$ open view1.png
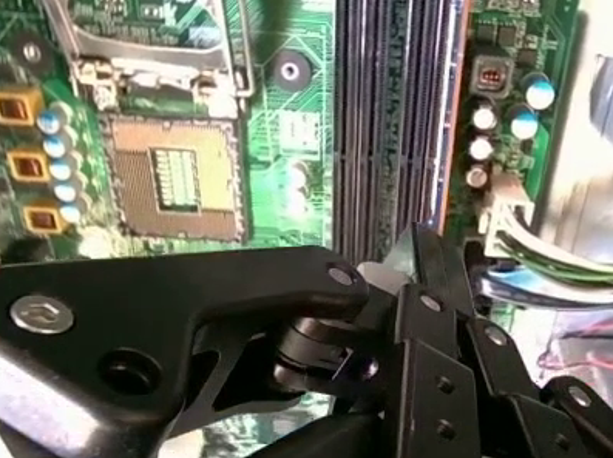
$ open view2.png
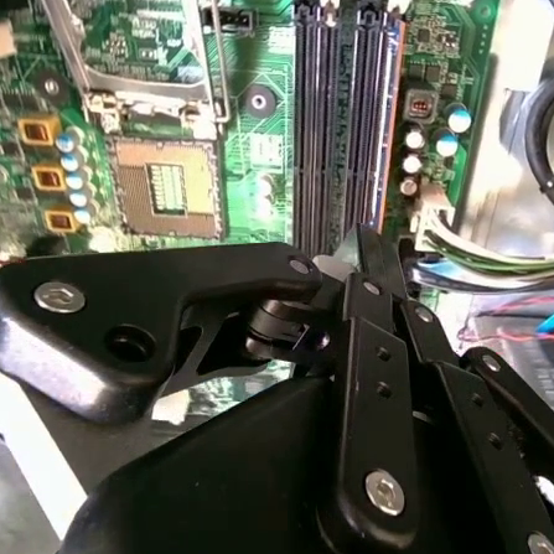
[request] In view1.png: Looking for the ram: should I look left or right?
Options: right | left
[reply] right
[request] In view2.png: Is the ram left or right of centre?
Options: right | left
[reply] right
